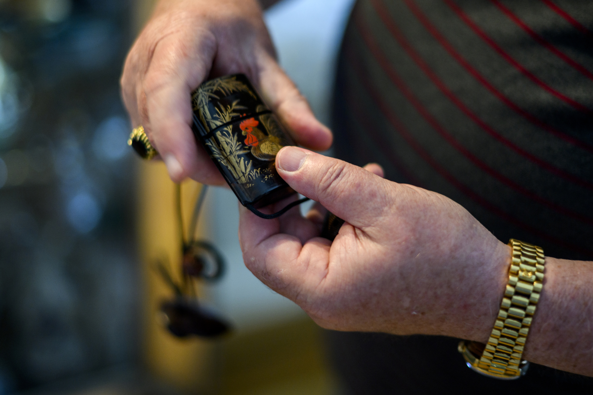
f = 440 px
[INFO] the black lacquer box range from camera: 0.25m
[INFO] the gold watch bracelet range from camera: 0.22m
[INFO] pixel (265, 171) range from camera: 0.24m
